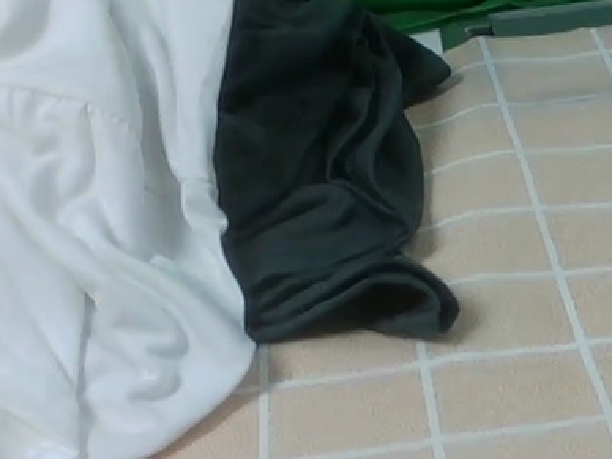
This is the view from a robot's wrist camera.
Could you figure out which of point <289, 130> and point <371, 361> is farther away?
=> Point <289, 130>.
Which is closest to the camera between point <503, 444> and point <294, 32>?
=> Point <503, 444>.
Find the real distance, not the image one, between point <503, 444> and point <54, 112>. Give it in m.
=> 0.182 metres.
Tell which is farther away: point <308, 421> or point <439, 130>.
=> Point <439, 130>.
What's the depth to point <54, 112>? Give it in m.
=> 0.458 metres.
